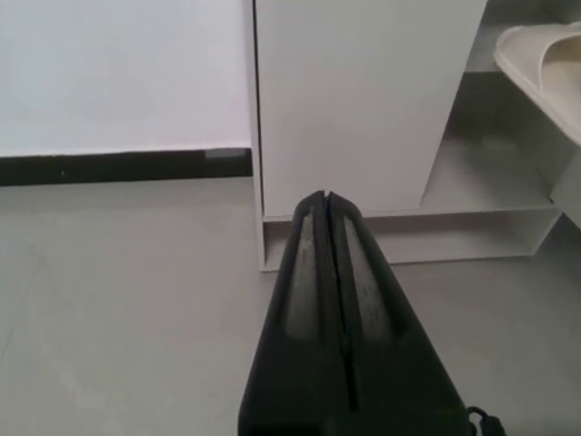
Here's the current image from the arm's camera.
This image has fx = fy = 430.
- How far away does the floor at (69, 327) sit from the point where this was shot? I need it in centimetres.
- Its depth is about 57.0 cm.
- distance from camera to the point at (530, 345)? I need it in centimetres.
- The camera is 58.0 cm from the point at (530, 345).
- Relative to the point at (576, 365), how far back does the point at (129, 165) sit? I need it in centimetres.
- Depth difference is 15.2 cm.
- If I'm looking through this camera, how far away is the point at (361, 28)? I need it in centimetres.
- About 38.0 cm.
- At what distance from the camera does the point at (546, 131) appear? I need it in centimetres.
- Looks like 59.2 cm.
- From where this photo was taken, how far away is the point at (219, 5)? I need it in centimetres.
- The camera is 56.1 cm from the point at (219, 5).
- how about the point at (82, 278), is it farther than 30 cm from the camera
- Yes.
- The point at (576, 365) to the floor at (69, 327), how far? I need it in centimetres.
- I get 69.0 cm.
